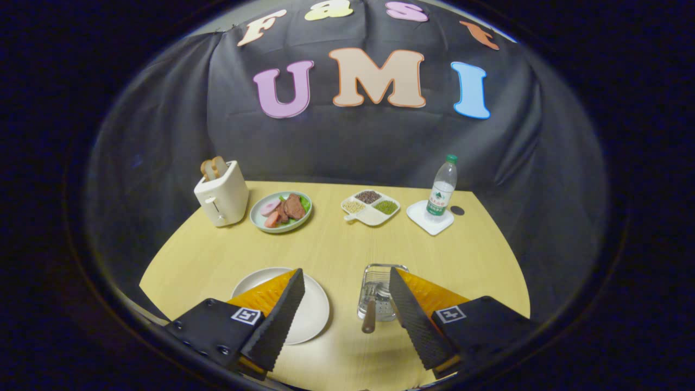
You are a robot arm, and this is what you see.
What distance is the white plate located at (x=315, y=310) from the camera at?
Around 11.0 inches.
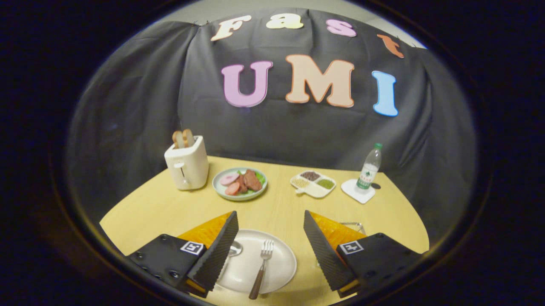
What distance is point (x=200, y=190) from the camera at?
Around 19.3 inches.
